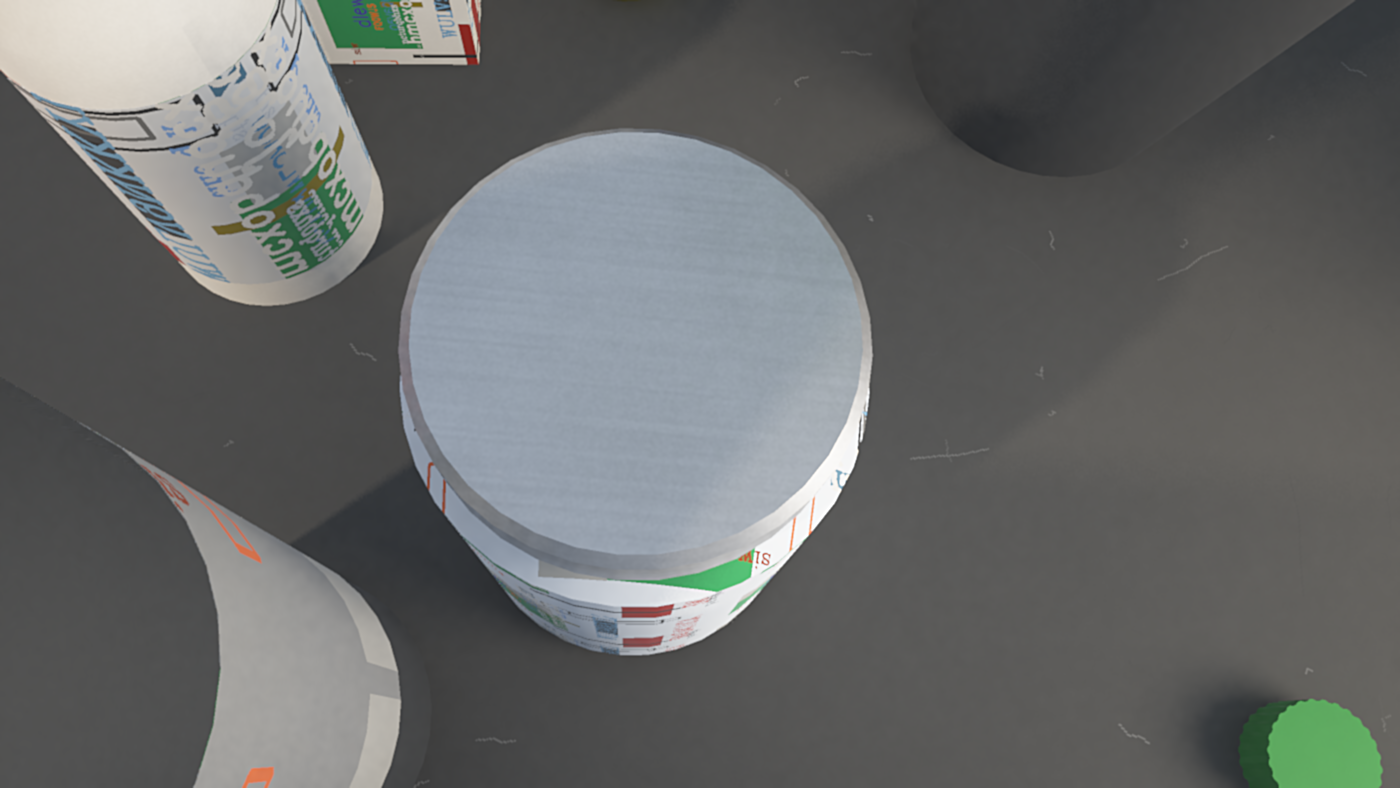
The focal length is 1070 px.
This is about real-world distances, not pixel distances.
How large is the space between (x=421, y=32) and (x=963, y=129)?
0.547 ft

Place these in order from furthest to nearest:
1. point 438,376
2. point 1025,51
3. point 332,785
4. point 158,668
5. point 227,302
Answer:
point 227,302 → point 1025,51 → point 332,785 → point 438,376 → point 158,668

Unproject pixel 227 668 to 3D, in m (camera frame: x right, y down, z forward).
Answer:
(-0.059, 0.034, 0.133)

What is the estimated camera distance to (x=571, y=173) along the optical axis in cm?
18.0

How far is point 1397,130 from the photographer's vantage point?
34.8cm

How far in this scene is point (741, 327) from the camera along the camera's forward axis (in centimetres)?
17.4

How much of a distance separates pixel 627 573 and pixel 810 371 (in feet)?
0.142

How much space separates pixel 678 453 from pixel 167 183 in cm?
14.7

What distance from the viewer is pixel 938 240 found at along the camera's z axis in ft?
1.066

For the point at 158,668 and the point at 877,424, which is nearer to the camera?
the point at 158,668

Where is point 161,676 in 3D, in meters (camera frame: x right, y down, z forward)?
(-0.058, 0.030, 0.115)

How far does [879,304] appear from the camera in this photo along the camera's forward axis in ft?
1.039

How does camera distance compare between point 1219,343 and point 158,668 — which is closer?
point 158,668

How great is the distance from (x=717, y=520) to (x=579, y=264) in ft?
0.157

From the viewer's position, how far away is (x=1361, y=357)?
12.67 inches

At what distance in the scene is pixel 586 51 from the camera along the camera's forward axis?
33.8 centimetres

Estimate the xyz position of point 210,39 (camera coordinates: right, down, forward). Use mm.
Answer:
(-95, -68, 206)

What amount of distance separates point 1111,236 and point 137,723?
0.980ft

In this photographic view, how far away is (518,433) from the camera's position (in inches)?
6.52

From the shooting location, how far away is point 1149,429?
310 mm

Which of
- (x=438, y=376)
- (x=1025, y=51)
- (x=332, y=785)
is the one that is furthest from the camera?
(x=1025, y=51)

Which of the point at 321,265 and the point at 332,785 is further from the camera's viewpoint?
the point at 321,265

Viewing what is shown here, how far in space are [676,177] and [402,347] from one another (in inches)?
2.11
